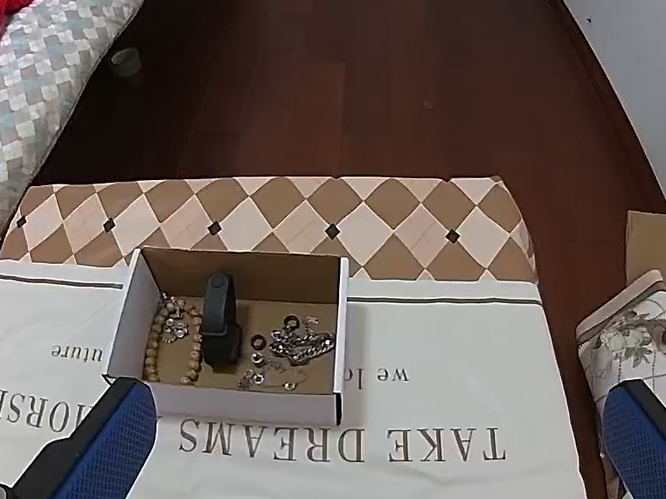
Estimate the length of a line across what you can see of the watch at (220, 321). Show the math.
Actual size: about 8.0 cm
Opposite edges: (217, 273), (224, 368)
Size in the image = sqrt((224 - 217)^2 + (368 - 273)^2) = 95 px
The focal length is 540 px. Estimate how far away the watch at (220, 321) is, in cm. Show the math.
Depth = focal length * actual size / size in the image = 540 * 8.0 / 95 = 45.5 cm
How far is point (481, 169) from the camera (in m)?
1.260
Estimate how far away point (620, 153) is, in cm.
134.0
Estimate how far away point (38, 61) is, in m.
0.699
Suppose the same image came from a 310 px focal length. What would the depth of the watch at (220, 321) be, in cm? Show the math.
Depth = focal length * actual size / size in the image = 310 * 8.0 / 95 = 26.1 cm
